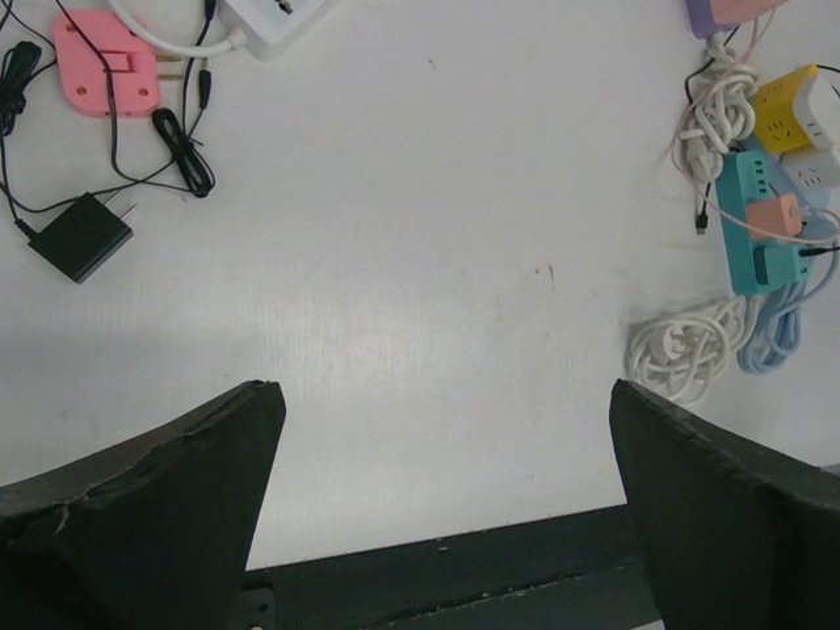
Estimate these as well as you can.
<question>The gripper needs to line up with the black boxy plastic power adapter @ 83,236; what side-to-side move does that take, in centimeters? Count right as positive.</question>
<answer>-22.8</answer>
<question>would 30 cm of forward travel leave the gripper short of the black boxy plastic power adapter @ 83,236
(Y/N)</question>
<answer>N</answer>
